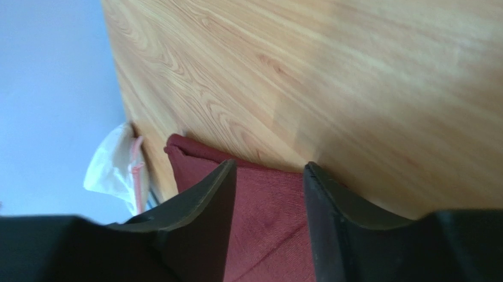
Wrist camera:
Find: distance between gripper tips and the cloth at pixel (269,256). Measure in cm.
10.4

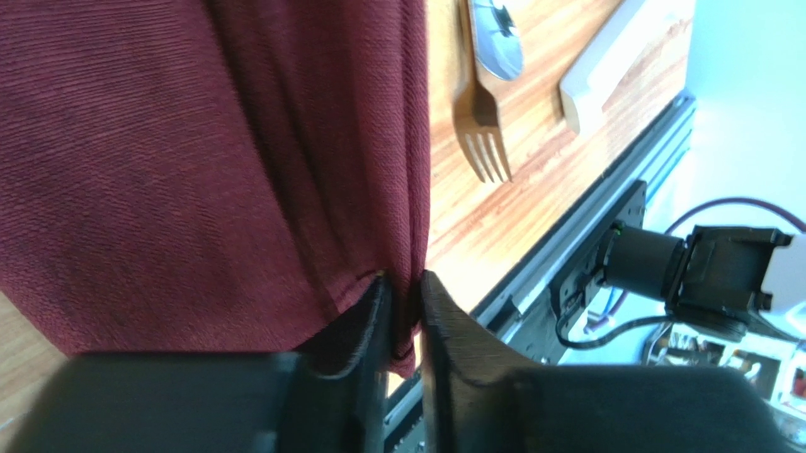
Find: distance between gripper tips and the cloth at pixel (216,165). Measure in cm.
7.4

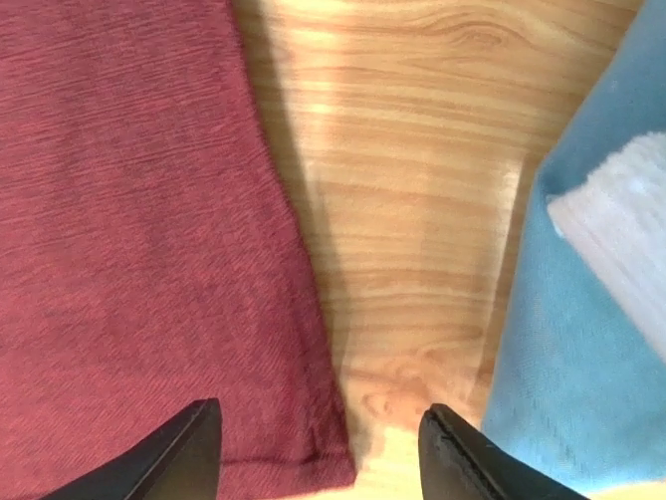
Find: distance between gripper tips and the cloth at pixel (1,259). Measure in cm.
9.3

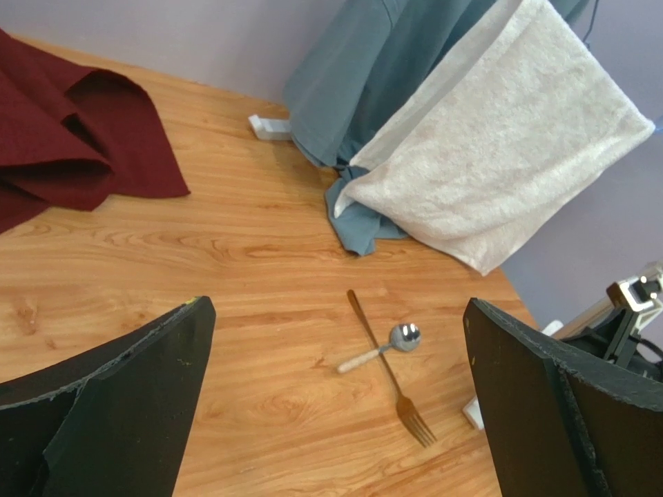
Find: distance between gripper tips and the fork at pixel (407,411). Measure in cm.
41.7

